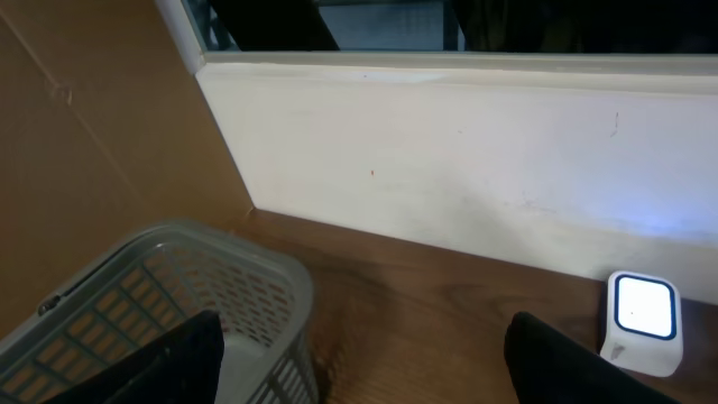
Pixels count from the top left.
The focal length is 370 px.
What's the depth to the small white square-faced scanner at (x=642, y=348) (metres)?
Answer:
Around 0.50 m.
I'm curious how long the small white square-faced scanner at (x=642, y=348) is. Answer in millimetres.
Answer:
Around 138 mm.
